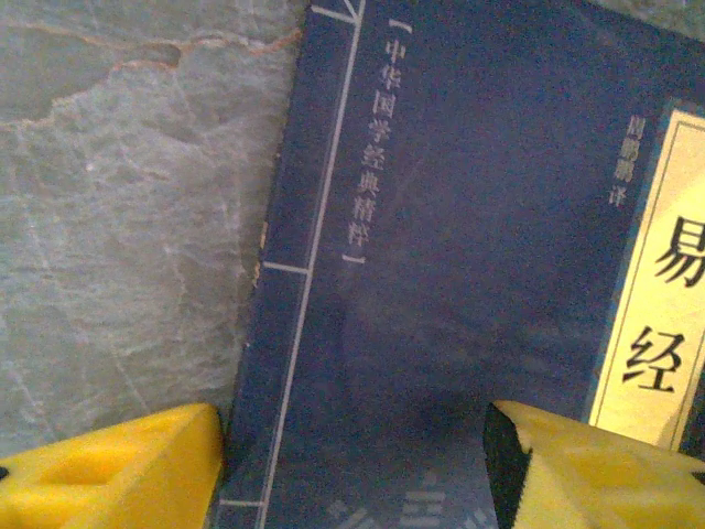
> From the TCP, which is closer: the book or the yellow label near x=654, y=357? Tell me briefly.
That would be the book.
